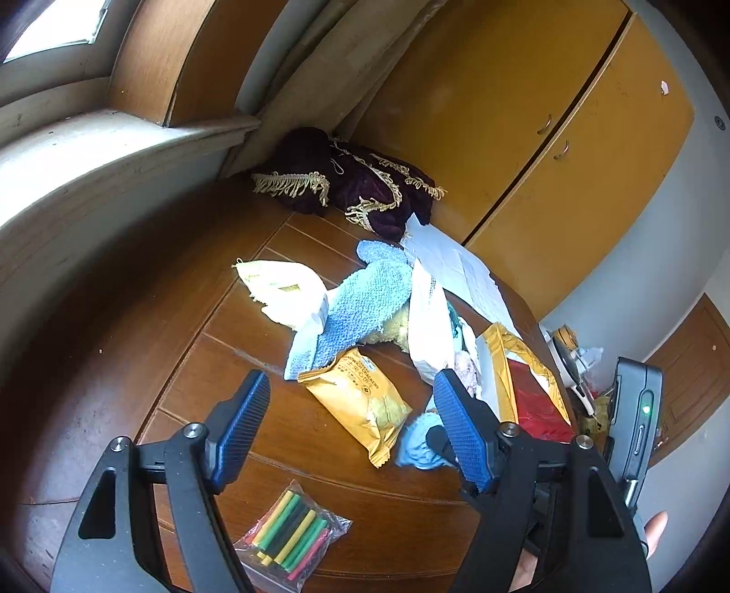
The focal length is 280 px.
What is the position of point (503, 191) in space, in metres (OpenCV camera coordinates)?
(0.381, -0.270, 0.591)

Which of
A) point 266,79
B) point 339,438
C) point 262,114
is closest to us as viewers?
point 339,438

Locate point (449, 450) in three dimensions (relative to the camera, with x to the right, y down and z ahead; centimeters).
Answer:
(6.2, 9.6, 15.2)

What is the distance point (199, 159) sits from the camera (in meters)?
0.248

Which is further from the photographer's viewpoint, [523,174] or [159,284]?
[523,174]

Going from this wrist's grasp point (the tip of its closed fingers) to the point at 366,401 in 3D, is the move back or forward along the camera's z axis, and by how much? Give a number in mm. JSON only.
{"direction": "forward", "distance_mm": 41}

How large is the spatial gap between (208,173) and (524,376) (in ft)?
1.557

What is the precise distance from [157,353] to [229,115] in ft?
0.795

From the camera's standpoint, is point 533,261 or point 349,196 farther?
point 533,261

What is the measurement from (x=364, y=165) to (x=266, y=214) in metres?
0.205

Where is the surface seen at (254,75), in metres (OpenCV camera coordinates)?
(-0.103, -0.240, 0.216)

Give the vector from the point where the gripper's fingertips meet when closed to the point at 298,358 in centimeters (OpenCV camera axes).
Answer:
(-3.6, 0.5, 5.5)

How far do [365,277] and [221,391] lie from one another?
0.135m

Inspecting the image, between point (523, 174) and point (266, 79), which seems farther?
point (523, 174)

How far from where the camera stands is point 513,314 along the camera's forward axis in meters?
0.568

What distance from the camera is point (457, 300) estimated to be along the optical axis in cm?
43.7

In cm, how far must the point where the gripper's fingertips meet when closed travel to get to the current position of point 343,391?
4.8

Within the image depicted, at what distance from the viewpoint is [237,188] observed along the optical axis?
325 mm

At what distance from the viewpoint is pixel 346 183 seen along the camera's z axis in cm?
41.6

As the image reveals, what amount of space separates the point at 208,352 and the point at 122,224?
0.141 meters

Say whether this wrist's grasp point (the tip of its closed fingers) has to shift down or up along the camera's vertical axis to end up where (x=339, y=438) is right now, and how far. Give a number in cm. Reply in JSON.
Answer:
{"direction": "down", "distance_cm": 6.1}

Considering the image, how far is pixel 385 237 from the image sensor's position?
441 mm

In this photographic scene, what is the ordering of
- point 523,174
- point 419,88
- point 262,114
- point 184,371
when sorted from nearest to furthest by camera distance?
point 184,371 < point 262,114 < point 419,88 < point 523,174

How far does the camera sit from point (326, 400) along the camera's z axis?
0.583 feet

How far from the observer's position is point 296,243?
30.9 centimetres

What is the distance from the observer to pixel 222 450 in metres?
0.065

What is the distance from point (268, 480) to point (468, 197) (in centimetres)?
69.1
